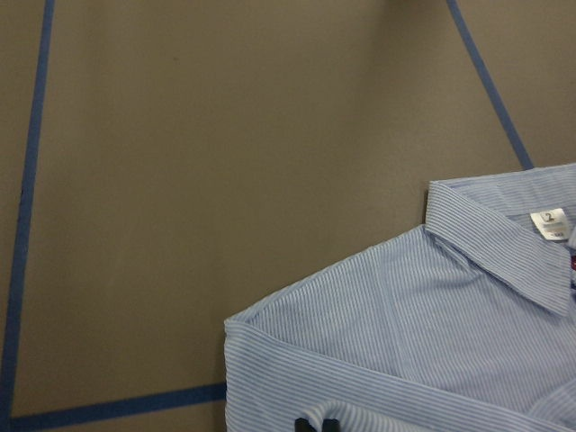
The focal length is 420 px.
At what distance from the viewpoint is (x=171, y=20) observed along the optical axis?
40.5 cm

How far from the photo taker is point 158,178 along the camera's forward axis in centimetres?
33.0

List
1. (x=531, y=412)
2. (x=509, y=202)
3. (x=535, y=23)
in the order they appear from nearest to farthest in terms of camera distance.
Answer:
1. (x=531, y=412)
2. (x=509, y=202)
3. (x=535, y=23)

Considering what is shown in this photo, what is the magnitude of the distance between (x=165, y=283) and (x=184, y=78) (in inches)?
7.45

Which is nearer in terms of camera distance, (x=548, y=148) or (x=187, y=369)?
(x=187, y=369)

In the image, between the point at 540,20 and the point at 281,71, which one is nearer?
the point at 281,71

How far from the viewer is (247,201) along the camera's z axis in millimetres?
323

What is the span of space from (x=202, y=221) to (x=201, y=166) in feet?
0.163

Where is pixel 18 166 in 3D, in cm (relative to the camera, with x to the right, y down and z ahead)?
(-21.5, -4.1, 33.3)

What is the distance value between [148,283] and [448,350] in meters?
0.209

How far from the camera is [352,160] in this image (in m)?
0.340

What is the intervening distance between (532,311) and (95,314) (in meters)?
0.299

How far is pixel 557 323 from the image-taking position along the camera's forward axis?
28.5 centimetres

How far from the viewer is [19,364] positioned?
27.0 cm

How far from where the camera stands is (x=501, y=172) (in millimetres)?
337

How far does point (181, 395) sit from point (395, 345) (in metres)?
0.141

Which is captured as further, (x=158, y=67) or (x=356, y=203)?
(x=158, y=67)

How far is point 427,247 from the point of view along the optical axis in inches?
12.10

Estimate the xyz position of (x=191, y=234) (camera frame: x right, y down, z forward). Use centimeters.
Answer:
(-7.2, 1.2, 31.0)

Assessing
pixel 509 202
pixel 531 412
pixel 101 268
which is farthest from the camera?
pixel 509 202

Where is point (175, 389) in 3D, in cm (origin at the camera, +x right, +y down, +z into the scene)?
(-7.2, 10.8, 26.4)

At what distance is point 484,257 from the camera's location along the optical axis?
0.305 meters

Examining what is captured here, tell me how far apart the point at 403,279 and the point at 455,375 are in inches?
2.73
